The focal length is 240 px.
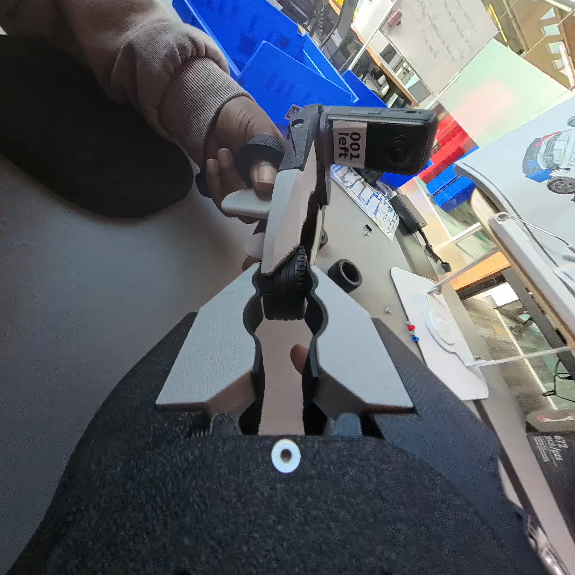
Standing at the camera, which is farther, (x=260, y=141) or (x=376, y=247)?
(x=376, y=247)

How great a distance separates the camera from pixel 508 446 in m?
0.363

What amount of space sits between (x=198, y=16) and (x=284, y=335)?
491 millimetres

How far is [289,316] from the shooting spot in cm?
13.5

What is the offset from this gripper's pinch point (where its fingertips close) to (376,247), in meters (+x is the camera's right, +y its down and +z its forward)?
(0.165, -0.060, 0.296)

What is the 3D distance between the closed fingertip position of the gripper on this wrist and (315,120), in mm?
104

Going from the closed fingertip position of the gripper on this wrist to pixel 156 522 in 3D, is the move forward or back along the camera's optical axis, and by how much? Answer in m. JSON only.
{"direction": "back", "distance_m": 0.112}

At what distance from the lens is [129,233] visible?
0.198m

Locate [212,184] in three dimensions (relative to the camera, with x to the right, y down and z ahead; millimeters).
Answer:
(-63, -86, 202)

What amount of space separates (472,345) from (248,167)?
527mm

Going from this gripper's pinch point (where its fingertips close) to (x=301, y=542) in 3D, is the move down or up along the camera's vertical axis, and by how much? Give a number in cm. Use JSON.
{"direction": "down", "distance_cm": 5.6}

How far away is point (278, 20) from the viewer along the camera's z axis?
1.601 feet

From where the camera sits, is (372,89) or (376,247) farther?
(372,89)

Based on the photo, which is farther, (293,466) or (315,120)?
(315,120)

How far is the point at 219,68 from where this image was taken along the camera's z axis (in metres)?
0.208

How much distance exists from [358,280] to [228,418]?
0.935ft

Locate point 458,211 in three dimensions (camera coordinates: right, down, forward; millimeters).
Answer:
(3427, -1531, 4847)

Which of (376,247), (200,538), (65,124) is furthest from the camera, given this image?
(376,247)

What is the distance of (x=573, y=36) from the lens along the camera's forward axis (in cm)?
317.8

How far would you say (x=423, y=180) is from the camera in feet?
15.181

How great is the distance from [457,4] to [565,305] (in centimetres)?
322.2

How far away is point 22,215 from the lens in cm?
16.2

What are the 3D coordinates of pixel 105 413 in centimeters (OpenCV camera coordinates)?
(-4.6, 3.2, 6.1)

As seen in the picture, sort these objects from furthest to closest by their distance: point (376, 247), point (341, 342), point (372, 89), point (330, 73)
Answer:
point (372, 89), point (330, 73), point (376, 247), point (341, 342)

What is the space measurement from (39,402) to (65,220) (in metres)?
0.124

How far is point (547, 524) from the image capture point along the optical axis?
0.321 metres

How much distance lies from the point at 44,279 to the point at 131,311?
0.052 m
